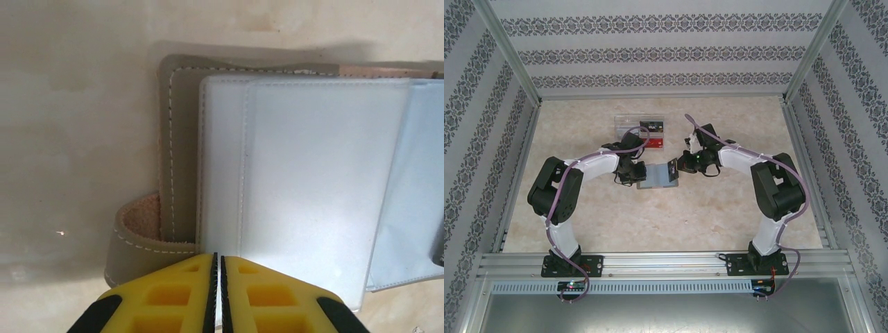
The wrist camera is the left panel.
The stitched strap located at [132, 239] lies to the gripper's left.
